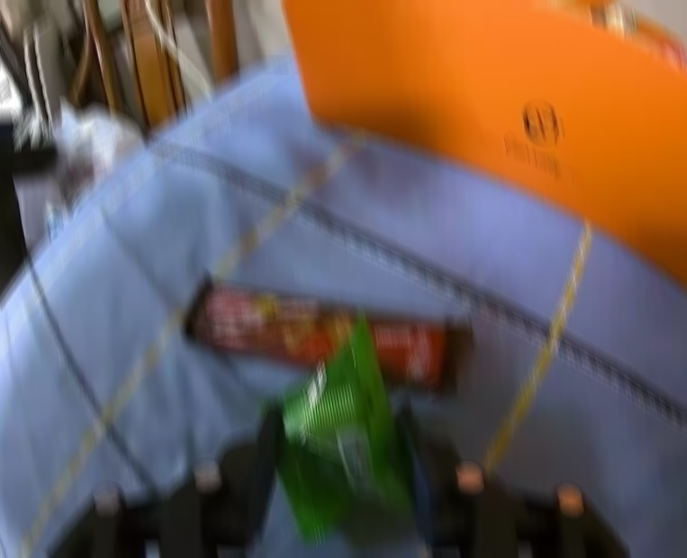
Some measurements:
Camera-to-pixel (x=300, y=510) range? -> 9.9 centimeters
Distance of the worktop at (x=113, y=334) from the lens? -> 17.1 centimeters
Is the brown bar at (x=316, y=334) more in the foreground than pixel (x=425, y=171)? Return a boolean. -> true
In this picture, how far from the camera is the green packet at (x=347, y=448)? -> 9.5 centimeters
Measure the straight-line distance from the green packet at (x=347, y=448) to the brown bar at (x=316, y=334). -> 5.8 centimeters
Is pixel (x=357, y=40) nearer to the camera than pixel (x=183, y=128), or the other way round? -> pixel (x=357, y=40)
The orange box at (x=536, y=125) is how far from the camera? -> 14.8 centimeters
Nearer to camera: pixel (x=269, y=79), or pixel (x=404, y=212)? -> pixel (x=404, y=212)
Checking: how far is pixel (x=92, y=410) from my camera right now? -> 14.6 centimeters
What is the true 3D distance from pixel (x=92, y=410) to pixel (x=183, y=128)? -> 26.3 centimeters
